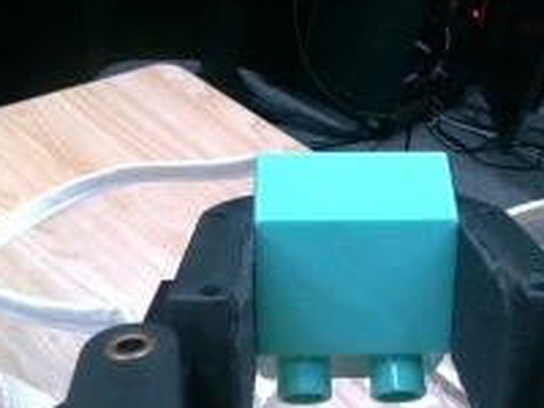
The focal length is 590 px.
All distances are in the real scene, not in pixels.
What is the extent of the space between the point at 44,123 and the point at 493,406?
52.5 cm

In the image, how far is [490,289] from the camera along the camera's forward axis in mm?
77

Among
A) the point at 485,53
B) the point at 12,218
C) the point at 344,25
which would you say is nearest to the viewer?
the point at 12,218

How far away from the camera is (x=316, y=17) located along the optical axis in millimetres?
1632

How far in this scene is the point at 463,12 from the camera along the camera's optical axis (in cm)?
190.4

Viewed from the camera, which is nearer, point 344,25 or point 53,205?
point 53,205

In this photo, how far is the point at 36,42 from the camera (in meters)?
1.392

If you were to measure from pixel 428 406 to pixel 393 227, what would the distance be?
0.303m

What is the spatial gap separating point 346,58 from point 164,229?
1.312 m

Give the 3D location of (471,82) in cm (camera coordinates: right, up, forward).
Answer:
(70.1, 42.4, 203.3)

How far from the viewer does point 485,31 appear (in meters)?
1.932

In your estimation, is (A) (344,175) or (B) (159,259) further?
(B) (159,259)

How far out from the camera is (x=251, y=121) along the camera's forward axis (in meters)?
0.591

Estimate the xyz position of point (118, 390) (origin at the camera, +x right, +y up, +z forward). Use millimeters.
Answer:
(-16, -19, 61)

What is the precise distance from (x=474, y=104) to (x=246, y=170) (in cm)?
198.4

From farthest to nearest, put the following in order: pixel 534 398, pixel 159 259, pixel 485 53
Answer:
pixel 485 53 → pixel 159 259 → pixel 534 398

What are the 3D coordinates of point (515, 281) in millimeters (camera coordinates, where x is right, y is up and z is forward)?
(31, -10, 73)

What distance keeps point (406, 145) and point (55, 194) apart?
5.285ft

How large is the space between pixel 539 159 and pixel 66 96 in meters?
1.661

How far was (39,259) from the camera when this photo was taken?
0.413m

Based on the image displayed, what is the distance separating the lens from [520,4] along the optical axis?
1732 mm

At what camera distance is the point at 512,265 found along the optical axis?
0.250 feet

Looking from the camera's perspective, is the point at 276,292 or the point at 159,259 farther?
the point at 159,259
